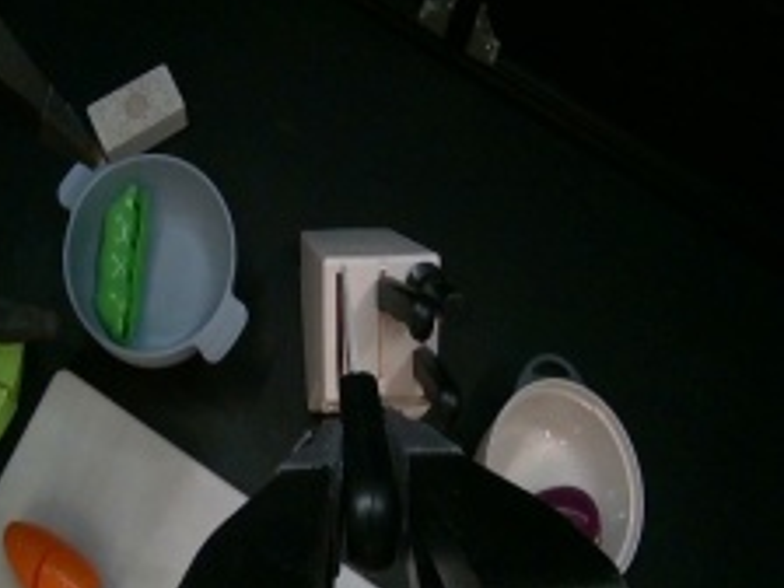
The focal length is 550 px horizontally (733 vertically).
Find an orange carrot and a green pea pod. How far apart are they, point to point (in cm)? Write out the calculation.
Orange carrot: at (54, 575), depth ≈ 35.9 cm
Green pea pod: at (127, 225), depth ≈ 42.4 cm
Offset in the image plane ≈ 18.7 cm
Depth offset = 42.4 − 35.9 = 6.5 cm
Distance = √(offset in the image plane² + depth offset²) = √(18.7² + 6.5²) = 19.8 cm
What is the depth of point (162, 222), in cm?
45.3
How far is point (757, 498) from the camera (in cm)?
46.8
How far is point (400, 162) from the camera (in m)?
0.510
